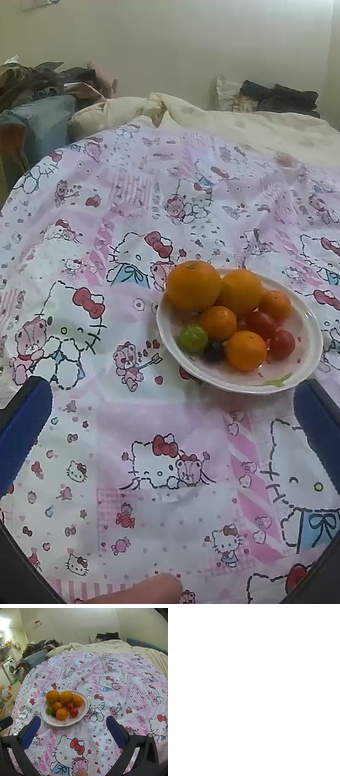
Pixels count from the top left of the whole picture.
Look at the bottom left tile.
How far off is the oranges at pixel (65, 697) from whoever took this picture? Roughly is fine. Reply in plain English. Along the camera's viewing axis, the oranges at pixel (65, 697) is 32 centimetres out.
What's the minimum gripper opening that fits around the oranges at pixel (65, 697)? Roughly is fine. Reply in plain English. Measured across, the oranges at pixel (65, 697) comes to 6 centimetres.
depth from camera for the plate at pixel (84, 710)
Roughly is fine. Reply in plain English. The camera is separated from the plate at pixel (84, 710) by 29 centimetres.
